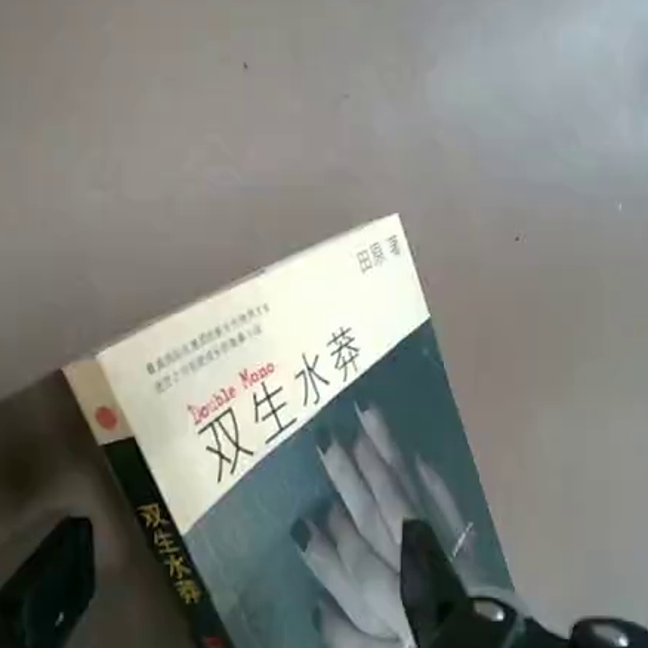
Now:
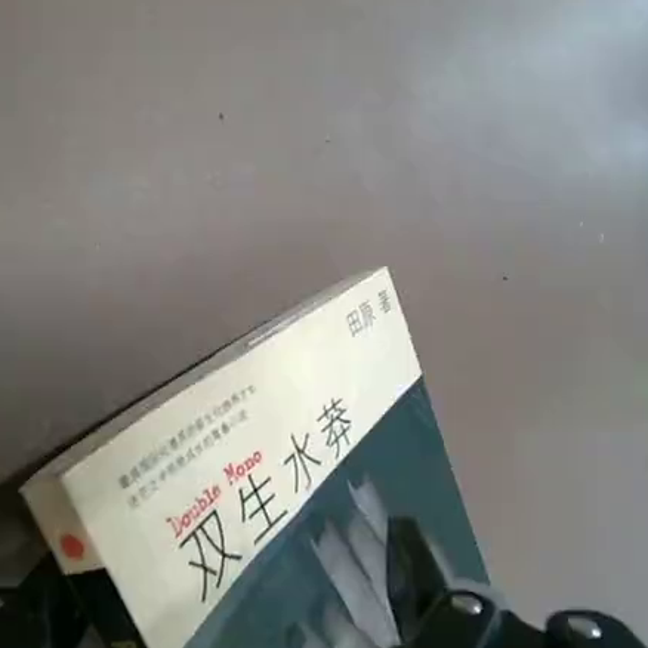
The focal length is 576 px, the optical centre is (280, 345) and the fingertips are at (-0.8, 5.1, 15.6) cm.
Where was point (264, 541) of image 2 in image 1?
[275, 443]
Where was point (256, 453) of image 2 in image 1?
[269, 364]
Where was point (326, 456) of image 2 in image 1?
[334, 377]
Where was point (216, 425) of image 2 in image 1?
[233, 334]
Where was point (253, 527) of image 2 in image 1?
[265, 428]
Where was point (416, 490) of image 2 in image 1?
[422, 426]
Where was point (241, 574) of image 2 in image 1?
[253, 467]
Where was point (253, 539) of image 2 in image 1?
[265, 439]
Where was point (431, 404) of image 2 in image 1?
[438, 347]
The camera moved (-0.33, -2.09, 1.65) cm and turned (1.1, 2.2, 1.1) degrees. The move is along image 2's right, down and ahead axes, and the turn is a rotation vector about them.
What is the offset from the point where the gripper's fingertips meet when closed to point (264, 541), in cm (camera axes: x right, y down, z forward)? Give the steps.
In image 1: (275, 443)
Lens distortion: small
With the camera's turn undone = (275, 443) rotated by (-1.1, -2.2, -1.1) degrees = (255, 455)
Parallax in y = 455 − 541 = -86 px
Pixels from centre = 455 − 345 = 110 px
Depth = (focal length × move down − pixels from centre × move ahead) ÷ parallax = (576 × (-2.09) − 110 × 1.65) ÷ (-86) = (-1203.84 − 181.5) ÷ (-86) = -1385.34 ÷ (-86) = 16.1 cm
Right of the camera = (x − centre x) × depth ÷ focal length = (264 − 280) × 16.1 ÷ 576 = -0.4 cm
Down from the camera = (y − centre y) × depth ÷ focal length = (541 − 345) × 16.1 ÷ 576 = 5.5 cm
From the fingertips = (right, down, depth) − fingertips = (-0.4, 5.5, 16.1) − (-0.8, 5.1, 15.6) = (0.4, 0.4, 0.5) cm
Would the fingertips close on that exact spot? yes
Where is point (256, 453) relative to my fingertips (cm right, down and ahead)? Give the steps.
In image 1: (269, 364)
Lens distortion: small
With the camera's turn undone = (269, 364) rotated by (-1.1, -2.2, -1.1) degrees = (247, 376)
Parallax in y = 376 − 453 = -77 px
Pixels from centre = 376 − 345 = 31 px
Depth = (focal length × move down − pixels from centre × move ahead) ÷ parallax = (576 × (-2.09) − 31 × 1.65) ÷ (-77) = (-1203.84 − 51.15) ÷ (-77) = -1254.99 ÷ (-77) = 16.3 cm
Right of the camera = (x − centre x) × depth ÷ focal length = (256 − 280) × 16.3 ÷ 576 = -0.7 cm
Down from the camera = (y − centre y) × depth ÷ focal length = (453 − 345) × 16.3 ÷ 576 = 3.1 cm
From the fingertips = (right, down, depth) − fingertips = (-0.7, 3.1, 16.3) − (-0.8, 5.1, 15.6) = (0.1, -2.0, 0.7) cm
Would the fingertips close on that exact spot? no
